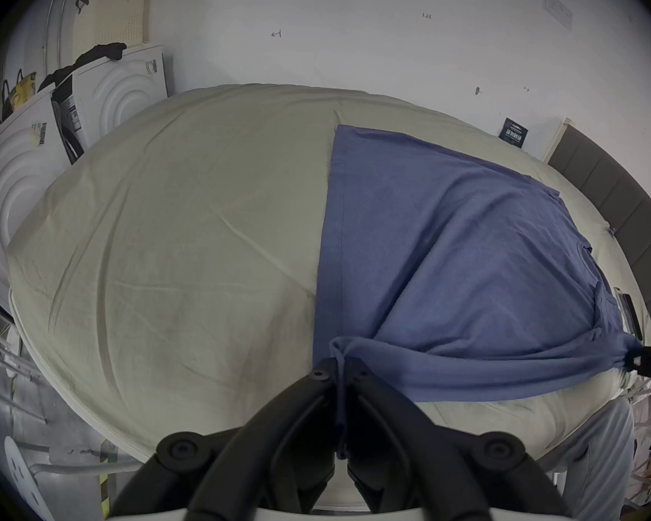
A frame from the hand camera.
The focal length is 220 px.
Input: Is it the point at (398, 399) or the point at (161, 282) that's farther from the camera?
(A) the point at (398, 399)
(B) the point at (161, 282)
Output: B
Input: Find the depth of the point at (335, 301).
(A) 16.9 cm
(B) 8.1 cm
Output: A
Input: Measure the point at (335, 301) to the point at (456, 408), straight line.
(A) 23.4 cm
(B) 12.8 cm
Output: B
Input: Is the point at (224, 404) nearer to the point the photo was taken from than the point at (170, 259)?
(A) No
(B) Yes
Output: B
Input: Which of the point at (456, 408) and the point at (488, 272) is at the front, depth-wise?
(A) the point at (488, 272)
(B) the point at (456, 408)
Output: B
